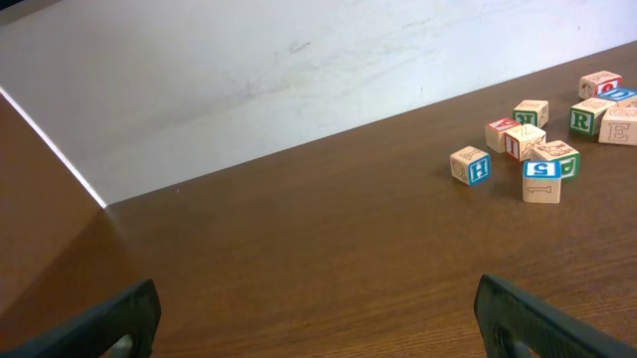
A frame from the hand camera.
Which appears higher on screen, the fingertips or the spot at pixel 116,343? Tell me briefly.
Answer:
In the photo, the fingertips appear higher than the spot at pixel 116,343.
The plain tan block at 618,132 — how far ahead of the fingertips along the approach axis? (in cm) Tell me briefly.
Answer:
25.7 cm in the pointing direction.
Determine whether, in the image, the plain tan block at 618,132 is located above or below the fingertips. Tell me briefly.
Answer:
In the image, the plain tan block at 618,132 is above the fingertips.
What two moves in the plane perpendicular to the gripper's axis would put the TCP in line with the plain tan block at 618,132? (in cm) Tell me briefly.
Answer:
Move 31.8 cm right and 3.2 cm down.
